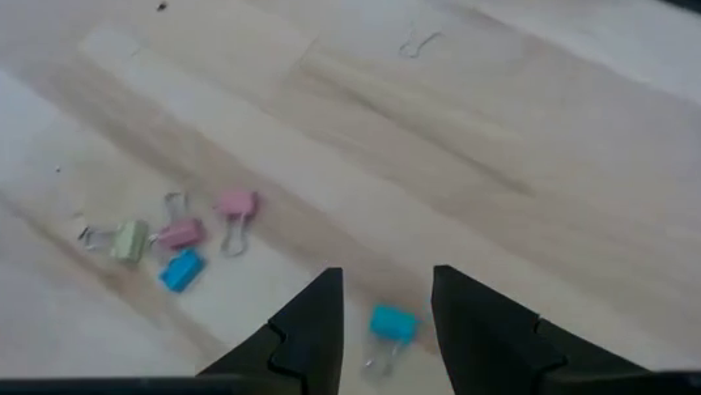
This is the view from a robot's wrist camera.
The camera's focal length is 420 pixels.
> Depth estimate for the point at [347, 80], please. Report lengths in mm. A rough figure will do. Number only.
185
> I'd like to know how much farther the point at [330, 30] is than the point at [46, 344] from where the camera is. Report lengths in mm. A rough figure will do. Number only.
41
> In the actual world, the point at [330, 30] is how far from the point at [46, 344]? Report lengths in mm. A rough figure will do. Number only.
171
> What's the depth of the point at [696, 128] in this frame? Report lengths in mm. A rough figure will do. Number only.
169
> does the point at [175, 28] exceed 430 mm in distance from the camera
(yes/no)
No.
